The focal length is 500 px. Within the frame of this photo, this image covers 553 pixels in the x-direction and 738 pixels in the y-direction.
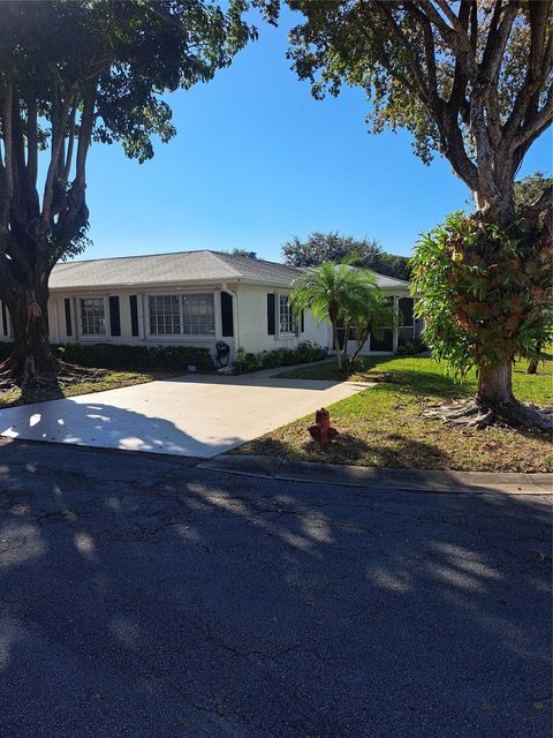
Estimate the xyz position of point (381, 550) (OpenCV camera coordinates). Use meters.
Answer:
(0.80, 1.38, 3.83)

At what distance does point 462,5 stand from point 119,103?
9104 mm

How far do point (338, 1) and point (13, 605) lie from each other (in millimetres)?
9803

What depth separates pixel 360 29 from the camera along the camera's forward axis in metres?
9.05

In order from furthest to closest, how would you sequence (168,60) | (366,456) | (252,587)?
(168,60), (366,456), (252,587)

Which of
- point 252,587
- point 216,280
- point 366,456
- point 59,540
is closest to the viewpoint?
point 252,587

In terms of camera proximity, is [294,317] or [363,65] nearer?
[363,65]

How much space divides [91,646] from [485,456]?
4877 millimetres

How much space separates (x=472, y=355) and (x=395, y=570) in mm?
4696

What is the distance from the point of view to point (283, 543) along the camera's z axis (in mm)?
3961

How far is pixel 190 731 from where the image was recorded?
2.14 m

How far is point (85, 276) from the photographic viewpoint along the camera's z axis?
19.7 metres

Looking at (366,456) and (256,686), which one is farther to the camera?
(366,456)

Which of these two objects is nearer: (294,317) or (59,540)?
(59,540)

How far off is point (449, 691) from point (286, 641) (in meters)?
0.86

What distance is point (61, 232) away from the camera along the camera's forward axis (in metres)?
13.4

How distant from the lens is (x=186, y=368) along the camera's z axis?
15.5 m

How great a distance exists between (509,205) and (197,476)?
5848 mm

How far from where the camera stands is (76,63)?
1012 centimetres

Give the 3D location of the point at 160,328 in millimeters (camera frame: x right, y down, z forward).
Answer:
(-3860, -1363, 16797)

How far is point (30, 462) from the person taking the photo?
639 centimetres

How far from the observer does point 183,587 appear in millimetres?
3346

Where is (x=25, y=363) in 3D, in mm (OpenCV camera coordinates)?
(-6493, -134, 13055)
